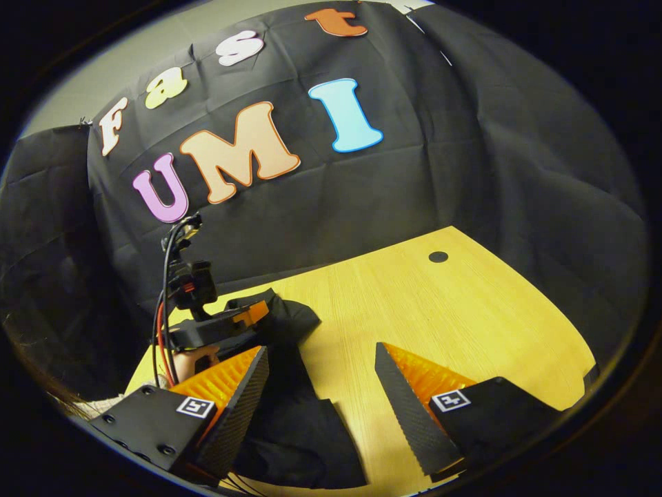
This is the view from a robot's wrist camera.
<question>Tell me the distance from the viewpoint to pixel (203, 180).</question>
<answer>67.6 cm</answer>
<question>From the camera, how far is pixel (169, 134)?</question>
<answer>57.8 cm</answer>
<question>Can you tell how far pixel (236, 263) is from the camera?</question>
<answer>81.9 cm</answer>
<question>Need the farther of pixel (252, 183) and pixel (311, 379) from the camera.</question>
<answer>pixel (252, 183)</answer>
